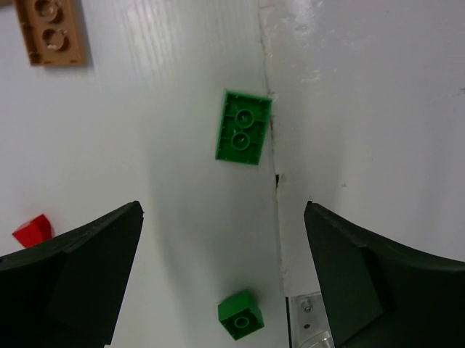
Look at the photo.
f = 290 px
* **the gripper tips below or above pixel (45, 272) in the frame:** above
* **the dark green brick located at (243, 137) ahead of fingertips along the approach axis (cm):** 6.7
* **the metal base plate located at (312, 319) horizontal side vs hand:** right
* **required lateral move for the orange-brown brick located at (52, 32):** left
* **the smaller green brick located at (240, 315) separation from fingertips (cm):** 15.3
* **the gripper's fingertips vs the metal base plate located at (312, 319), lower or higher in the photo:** higher
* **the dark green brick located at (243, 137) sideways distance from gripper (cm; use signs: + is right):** 1.3
